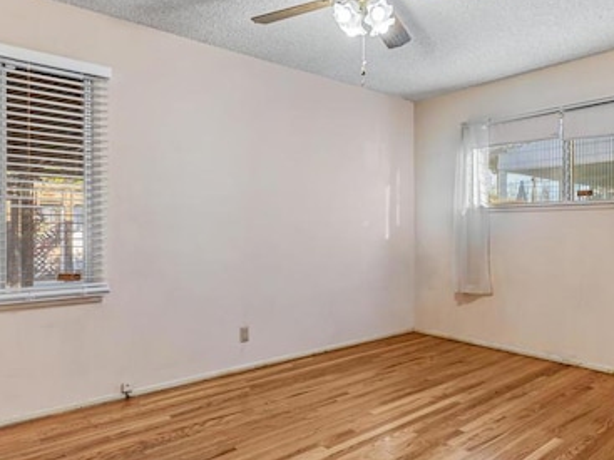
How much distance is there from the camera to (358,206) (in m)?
4.52

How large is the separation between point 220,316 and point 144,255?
2.41ft

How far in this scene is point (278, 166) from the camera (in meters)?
3.96

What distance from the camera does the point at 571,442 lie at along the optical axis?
229 cm

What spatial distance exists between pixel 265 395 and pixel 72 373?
1183 millimetres

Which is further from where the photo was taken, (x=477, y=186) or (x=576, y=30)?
(x=477, y=186)

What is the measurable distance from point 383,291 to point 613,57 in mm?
2851

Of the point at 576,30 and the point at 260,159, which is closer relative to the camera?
the point at 576,30

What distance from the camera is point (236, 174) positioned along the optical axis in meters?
3.75

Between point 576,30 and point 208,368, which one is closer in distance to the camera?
point 576,30

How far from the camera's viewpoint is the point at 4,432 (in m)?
2.79

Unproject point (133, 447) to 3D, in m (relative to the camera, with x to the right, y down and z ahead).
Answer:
(-0.87, 1.11, 2.52)

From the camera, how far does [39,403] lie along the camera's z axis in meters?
2.98

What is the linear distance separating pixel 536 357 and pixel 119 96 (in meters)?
3.79

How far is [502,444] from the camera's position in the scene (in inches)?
91.5

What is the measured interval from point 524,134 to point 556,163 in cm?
39

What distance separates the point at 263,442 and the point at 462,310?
8.80 feet

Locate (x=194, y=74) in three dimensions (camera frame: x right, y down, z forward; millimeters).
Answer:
(-794, -1133, 3549)

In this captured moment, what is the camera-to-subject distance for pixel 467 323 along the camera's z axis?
4443 millimetres

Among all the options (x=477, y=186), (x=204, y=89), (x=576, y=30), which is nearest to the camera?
(x=576, y=30)

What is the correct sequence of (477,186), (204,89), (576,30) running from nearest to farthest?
(576,30) → (204,89) → (477,186)

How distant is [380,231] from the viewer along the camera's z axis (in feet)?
15.4

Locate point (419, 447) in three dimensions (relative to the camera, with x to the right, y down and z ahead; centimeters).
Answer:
(58, 111, 235)
